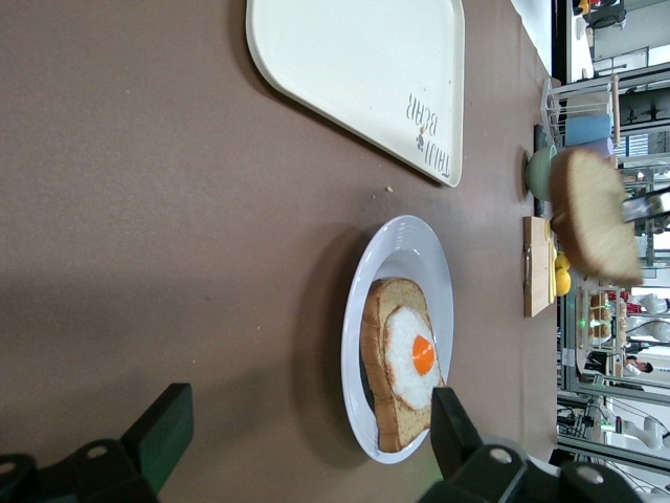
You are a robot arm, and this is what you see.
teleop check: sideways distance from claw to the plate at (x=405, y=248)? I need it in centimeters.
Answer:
7.3 centimeters to the right or so.
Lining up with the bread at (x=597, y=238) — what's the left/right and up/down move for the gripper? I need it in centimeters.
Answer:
Translate 22.9 centimeters to the right and 6.1 centimeters up.
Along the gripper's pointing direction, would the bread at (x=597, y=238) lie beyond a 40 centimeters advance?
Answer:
nope
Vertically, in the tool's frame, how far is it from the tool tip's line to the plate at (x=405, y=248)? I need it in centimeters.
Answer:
It's 5.0 centimeters up.
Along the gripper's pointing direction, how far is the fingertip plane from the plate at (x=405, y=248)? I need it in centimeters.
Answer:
Roughly 22.0 centimeters.
